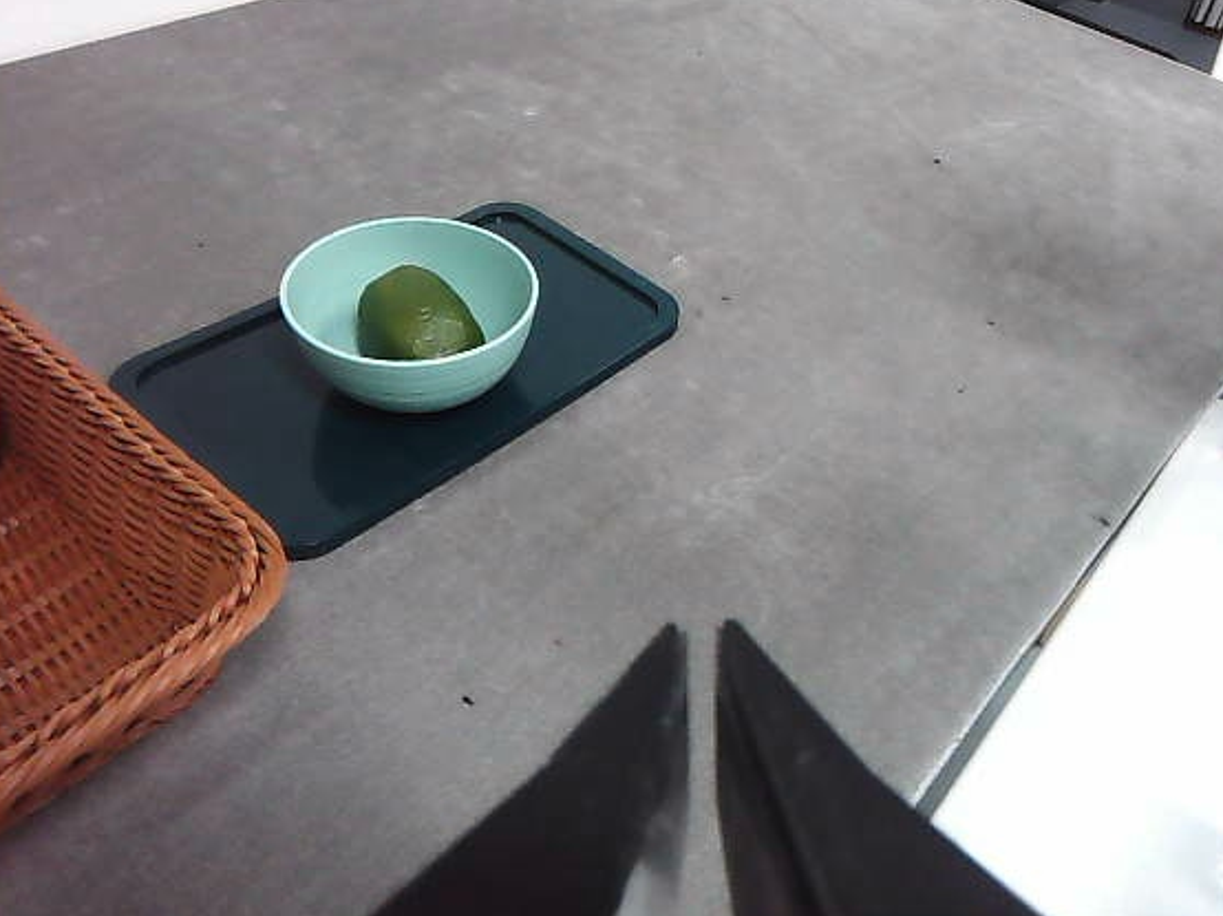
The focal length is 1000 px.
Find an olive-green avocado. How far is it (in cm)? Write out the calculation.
Location: (420, 314)
Edge pixels: (358, 312), (469, 312)
Size in the image = 469 − 358 = 111 px
Real size ≈ 5.4 cm
Distance from the camera = focal length × real size / size in the image = 1000 × 5.4 / 111 = 48.6 cm
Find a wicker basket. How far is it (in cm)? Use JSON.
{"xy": [91, 588], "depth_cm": 40.4}
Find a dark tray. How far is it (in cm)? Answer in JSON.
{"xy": [268, 433], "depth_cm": 48.8}
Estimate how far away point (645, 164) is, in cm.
72.1
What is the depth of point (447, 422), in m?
0.51
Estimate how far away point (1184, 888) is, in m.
0.37
